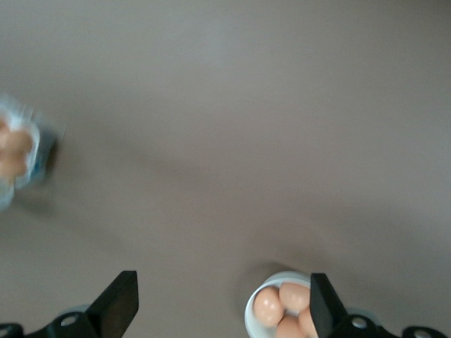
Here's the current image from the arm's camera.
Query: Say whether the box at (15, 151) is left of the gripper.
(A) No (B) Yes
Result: (B)
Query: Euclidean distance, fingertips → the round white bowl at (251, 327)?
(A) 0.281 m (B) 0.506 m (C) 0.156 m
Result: (A)
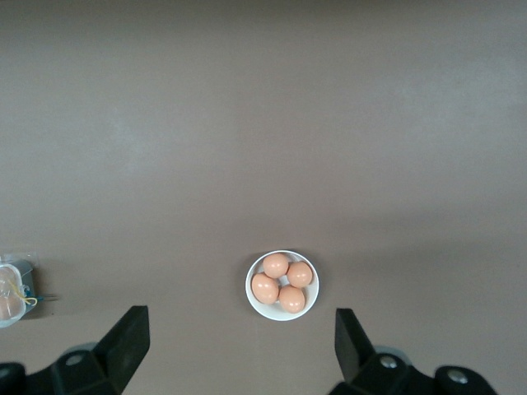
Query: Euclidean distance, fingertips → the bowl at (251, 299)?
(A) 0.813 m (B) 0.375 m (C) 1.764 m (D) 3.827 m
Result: (B)
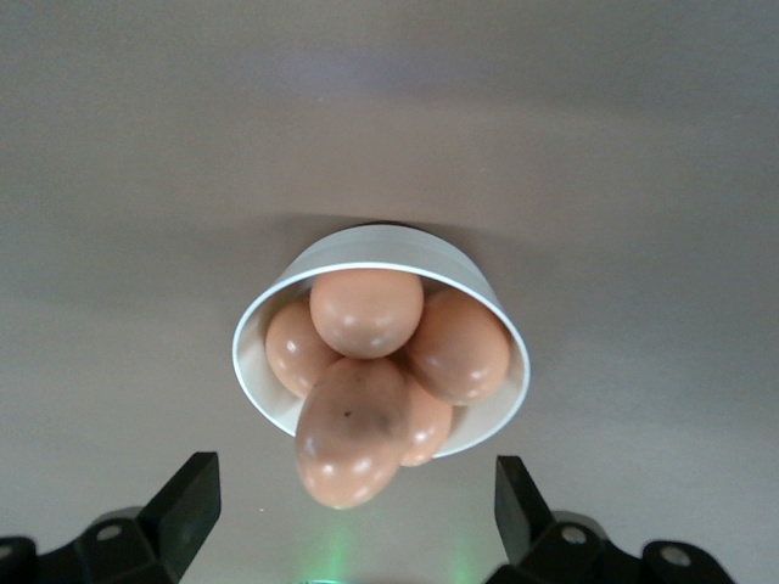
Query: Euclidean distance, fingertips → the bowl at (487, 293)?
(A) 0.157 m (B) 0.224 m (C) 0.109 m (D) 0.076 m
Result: (D)
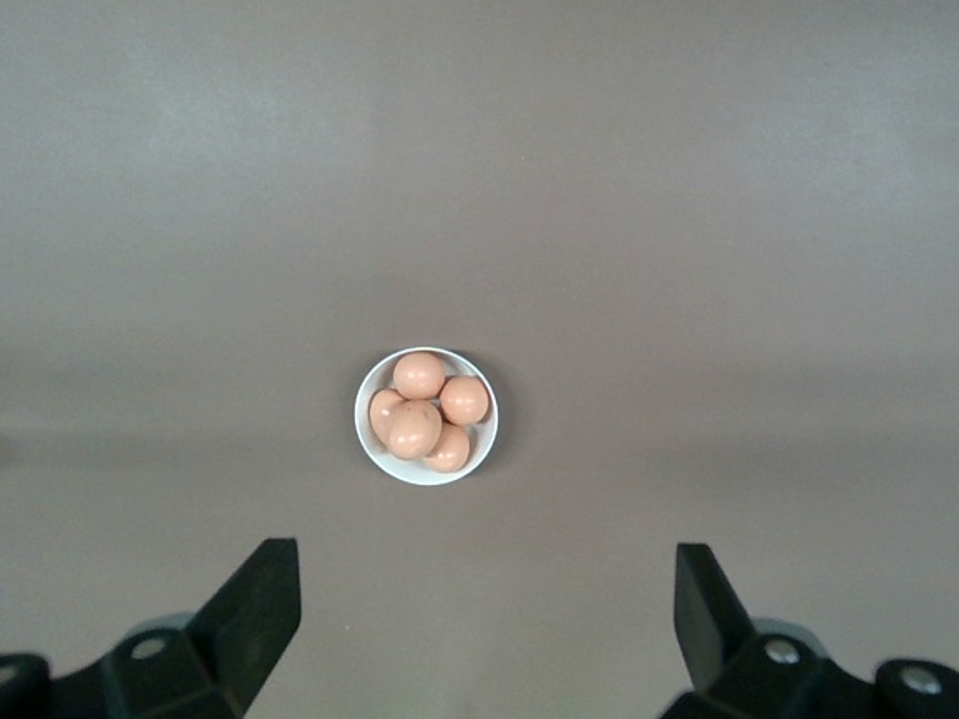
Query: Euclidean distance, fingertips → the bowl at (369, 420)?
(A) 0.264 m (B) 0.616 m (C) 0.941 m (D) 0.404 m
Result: (D)
